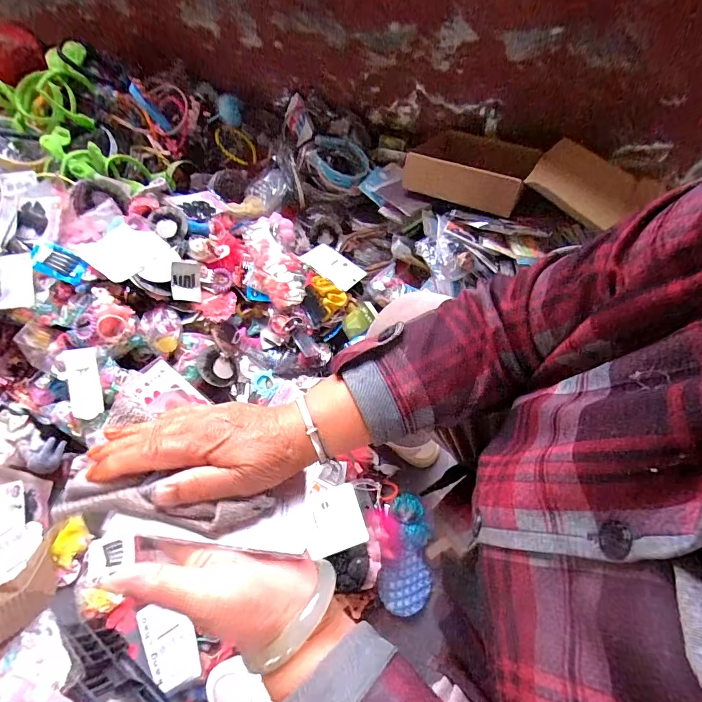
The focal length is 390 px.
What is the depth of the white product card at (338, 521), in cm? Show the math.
Opposite edges: (322, 488), (340, 552)
Real size ≈ 11.2 cm
Size in pixels = √((340 − 322)² + (552 − 488)²) = 66 px
Depth = focal length × real size / size in pixels = 390 × 11.2 / 66 = 66.2 cm
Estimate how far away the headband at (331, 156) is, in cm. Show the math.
Opposite edges: (305, 160), (369, 160)
Real size ≈ 16.8 cm
Size in pixels = 369 − 305 = 64 px
Depth = focal length × real size / size in pixels = 390 × 16.8 / 64 = 102.4 cm
